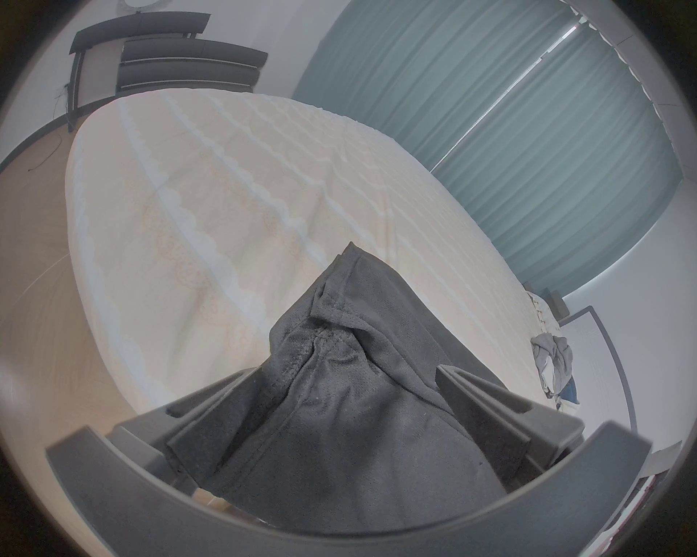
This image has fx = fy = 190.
What depth would a depth sensor at the camera report for the point at x=305, y=320, in centimeters? Just the number.
11.8
I need to know if the point at x=392, y=223 is closer than 40cm to the camera. Yes or no?
yes
Compute the depth of the point at x=439, y=153 in camera coordinates. Measure in centimeters. Just the number.
124.0
